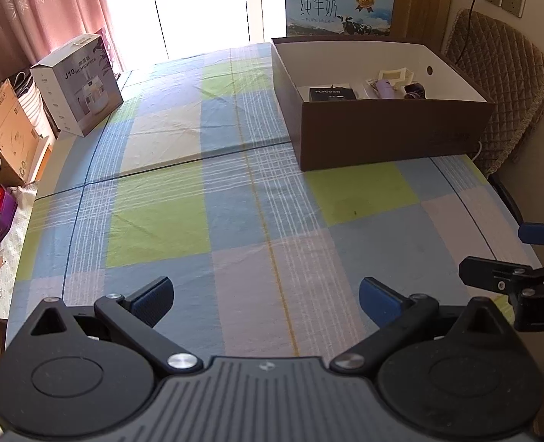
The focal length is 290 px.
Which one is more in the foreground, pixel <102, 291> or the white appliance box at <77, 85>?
Pixel <102, 291>
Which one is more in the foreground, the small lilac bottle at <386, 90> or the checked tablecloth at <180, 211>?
The checked tablecloth
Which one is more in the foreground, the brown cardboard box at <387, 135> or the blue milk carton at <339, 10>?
The brown cardboard box
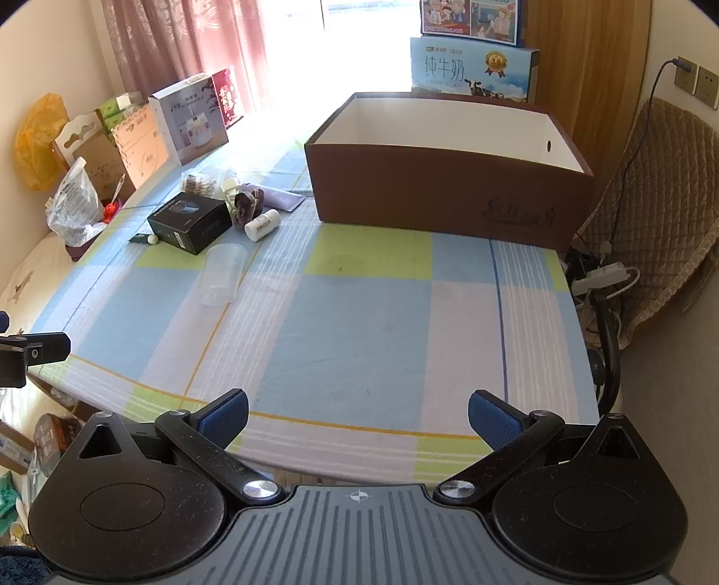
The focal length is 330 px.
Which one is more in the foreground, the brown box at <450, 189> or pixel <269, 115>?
The brown box at <450, 189>
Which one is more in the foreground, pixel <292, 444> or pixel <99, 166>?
Pixel <292, 444>
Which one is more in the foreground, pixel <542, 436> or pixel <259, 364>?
Pixel <542, 436>
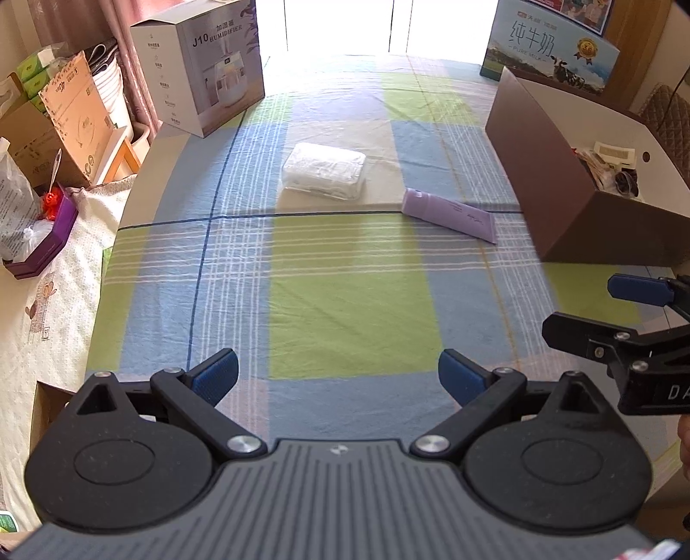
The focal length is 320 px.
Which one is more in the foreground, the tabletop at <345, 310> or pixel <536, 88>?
The tabletop at <345, 310>
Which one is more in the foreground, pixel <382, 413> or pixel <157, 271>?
Pixel <382, 413>
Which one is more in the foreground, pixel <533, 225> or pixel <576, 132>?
Pixel <533, 225>
